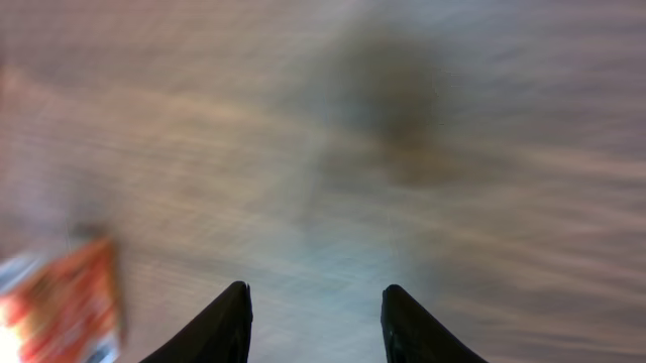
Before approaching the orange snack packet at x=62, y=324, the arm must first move 113 millimetres left and 45 millimetres down.
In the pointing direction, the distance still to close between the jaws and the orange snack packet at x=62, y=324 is 30 millimetres.
